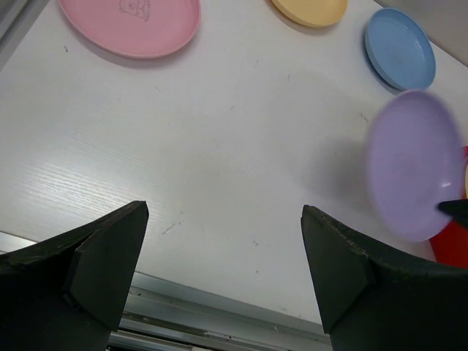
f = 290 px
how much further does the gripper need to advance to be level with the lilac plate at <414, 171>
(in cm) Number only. 17.7
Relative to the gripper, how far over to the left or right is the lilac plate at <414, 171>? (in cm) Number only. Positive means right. +25.5
